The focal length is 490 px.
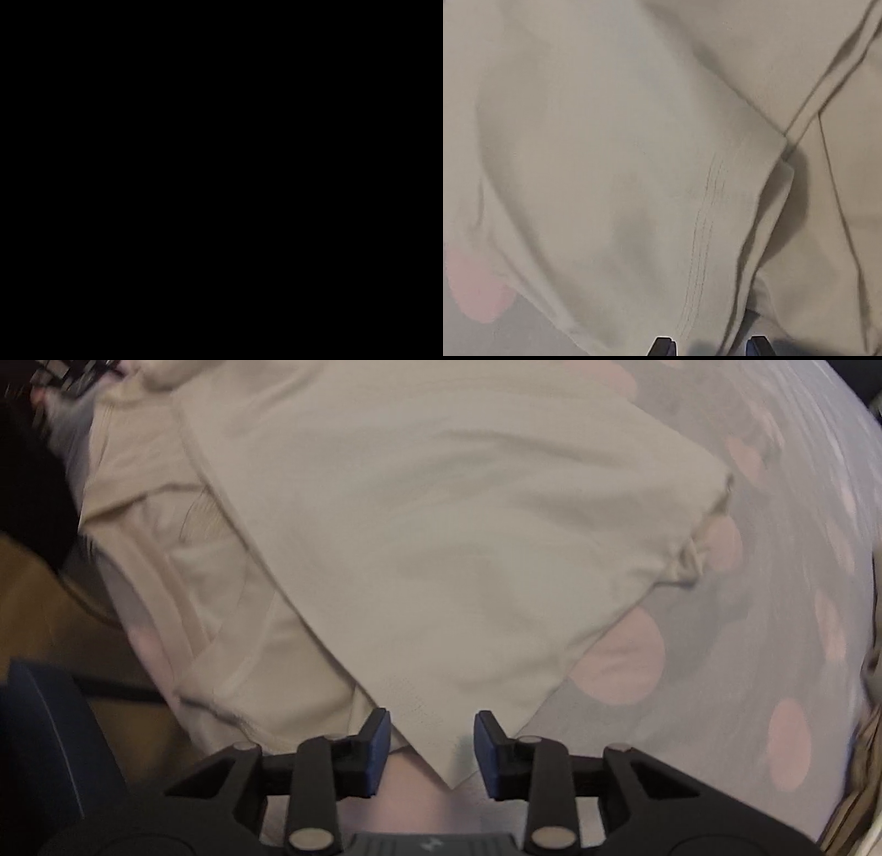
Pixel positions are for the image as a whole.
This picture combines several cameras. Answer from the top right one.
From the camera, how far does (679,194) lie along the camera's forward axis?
0.170 m

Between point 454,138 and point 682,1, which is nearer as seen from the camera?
point 682,1

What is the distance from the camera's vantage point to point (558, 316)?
19.6 centimetres

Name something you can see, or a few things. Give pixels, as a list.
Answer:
- beige T-shirt [647, 60]

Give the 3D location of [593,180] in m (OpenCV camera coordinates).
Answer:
(-0.028, 0.001, 0.201)

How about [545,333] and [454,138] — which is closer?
[545,333]

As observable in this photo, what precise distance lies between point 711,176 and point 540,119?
10.3 centimetres

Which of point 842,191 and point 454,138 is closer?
point 842,191

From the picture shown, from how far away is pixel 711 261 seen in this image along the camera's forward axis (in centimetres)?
15.8

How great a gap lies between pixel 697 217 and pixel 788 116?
0.046 m

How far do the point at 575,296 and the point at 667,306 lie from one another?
0.045 m

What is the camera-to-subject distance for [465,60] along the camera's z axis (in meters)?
0.278

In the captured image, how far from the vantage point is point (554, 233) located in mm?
206

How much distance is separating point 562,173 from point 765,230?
99 millimetres

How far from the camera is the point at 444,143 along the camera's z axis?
0.267 metres

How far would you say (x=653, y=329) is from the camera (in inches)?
6.72

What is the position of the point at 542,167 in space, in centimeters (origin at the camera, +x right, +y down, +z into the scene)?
(-5.5, -0.5, 21.9)

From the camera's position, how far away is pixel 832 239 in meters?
0.147
